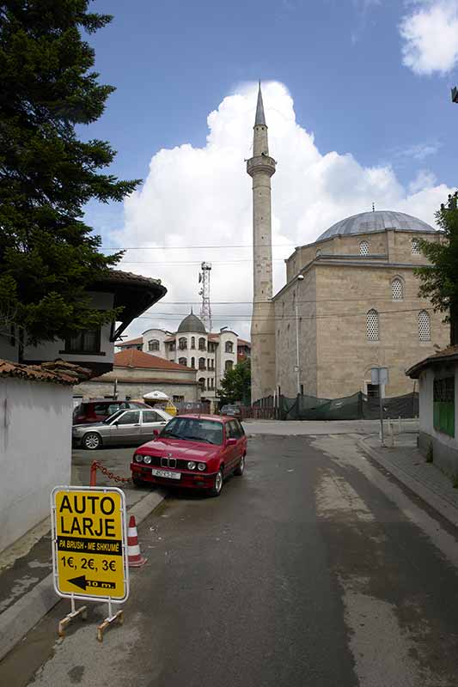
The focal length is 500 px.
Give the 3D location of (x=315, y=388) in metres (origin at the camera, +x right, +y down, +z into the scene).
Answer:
(7.18, 3.73, 41.78)

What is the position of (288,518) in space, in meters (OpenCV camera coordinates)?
(0.92, 2.73, 7.88)

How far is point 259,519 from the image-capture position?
25.5ft

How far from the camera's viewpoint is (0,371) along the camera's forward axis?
5578 mm

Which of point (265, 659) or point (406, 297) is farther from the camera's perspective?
point (406, 297)

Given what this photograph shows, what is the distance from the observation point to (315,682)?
3.32 m

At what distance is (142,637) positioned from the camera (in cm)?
395

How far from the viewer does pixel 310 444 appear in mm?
20219

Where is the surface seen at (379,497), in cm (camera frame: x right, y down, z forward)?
(288, 296, 968)

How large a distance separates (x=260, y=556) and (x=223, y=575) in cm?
79

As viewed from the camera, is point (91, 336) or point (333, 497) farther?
point (91, 336)

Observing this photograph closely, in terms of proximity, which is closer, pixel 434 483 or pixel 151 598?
pixel 151 598

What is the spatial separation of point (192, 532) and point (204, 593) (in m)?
2.26

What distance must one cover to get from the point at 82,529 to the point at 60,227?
336 inches

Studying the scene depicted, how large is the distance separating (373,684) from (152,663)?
1.51 m

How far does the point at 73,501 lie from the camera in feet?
14.3

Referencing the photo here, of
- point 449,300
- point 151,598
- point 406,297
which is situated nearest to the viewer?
point 151,598

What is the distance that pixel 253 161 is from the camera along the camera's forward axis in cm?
4978

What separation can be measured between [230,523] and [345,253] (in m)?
45.0

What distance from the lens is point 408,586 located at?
511cm

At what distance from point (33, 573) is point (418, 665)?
373 cm

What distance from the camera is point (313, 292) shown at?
1705 inches

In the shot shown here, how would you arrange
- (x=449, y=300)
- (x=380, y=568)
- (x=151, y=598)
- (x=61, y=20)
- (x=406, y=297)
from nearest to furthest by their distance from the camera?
(x=151, y=598) < (x=380, y=568) < (x=61, y=20) < (x=449, y=300) < (x=406, y=297)
